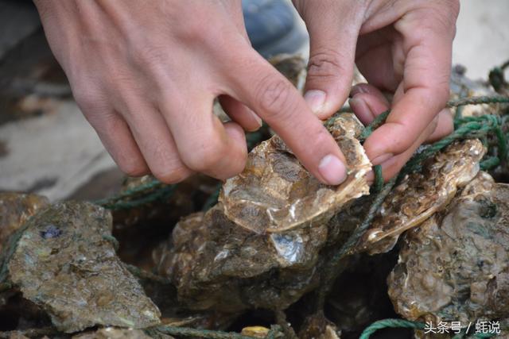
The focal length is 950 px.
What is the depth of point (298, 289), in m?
0.45
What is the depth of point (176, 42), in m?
0.41
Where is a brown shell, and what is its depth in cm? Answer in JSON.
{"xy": [457, 259], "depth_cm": 43.1}
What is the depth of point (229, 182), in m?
0.43
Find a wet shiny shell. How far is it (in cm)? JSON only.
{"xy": [423, 194], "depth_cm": 44.4}
